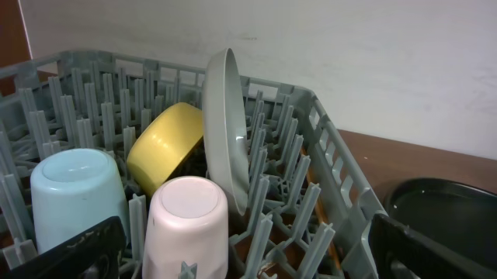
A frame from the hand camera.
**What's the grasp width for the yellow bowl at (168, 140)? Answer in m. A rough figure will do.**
around 0.05 m

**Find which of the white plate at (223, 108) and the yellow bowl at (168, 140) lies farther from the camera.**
the yellow bowl

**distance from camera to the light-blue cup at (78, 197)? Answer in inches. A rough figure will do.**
around 7 in

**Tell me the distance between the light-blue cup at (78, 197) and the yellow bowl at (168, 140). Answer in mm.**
around 92 mm

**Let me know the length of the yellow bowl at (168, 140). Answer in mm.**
around 100 mm

